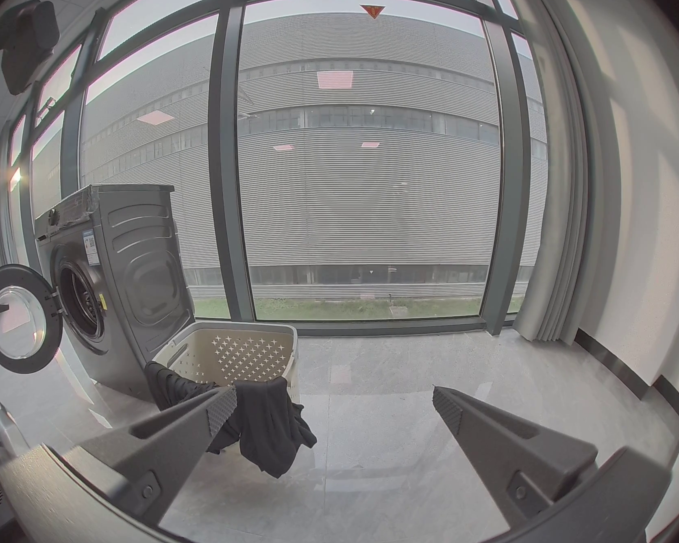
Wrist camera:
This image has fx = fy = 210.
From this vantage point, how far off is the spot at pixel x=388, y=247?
108.1cm.
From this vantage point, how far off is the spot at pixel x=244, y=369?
65.5cm.
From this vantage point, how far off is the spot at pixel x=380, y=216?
102.8cm.
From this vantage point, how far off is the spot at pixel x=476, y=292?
116.9cm.
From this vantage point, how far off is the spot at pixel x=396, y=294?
116.9cm.
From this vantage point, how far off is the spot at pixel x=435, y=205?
101.1cm.
